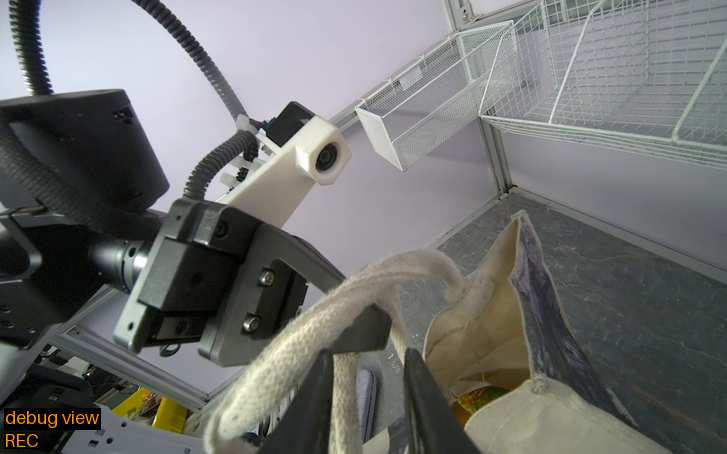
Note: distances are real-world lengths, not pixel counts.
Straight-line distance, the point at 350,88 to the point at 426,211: 36 cm.
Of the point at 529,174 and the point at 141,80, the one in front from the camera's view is the point at 141,80.
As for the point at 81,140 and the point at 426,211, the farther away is the point at 426,211.
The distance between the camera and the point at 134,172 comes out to 15 cm.
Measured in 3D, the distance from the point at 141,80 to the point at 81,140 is 42 cm.
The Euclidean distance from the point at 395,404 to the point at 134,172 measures 50 cm.
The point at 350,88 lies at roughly 53 cm from the camera.
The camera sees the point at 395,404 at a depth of 46 cm.
